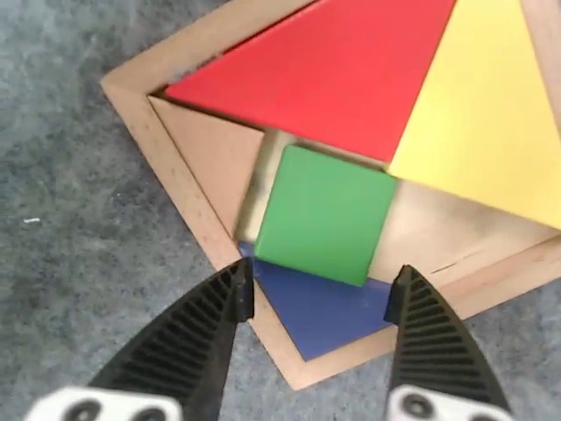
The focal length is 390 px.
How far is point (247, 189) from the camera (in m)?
0.123
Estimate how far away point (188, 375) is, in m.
0.082
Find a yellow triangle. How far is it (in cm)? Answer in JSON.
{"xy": [482, 142], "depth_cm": 11.9}
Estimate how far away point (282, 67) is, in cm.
11.3
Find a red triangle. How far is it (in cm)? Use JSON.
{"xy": [331, 76], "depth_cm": 11.3}
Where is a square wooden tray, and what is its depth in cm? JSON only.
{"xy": [509, 267], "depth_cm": 13.2}
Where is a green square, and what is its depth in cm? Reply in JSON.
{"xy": [328, 205], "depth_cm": 12.3}
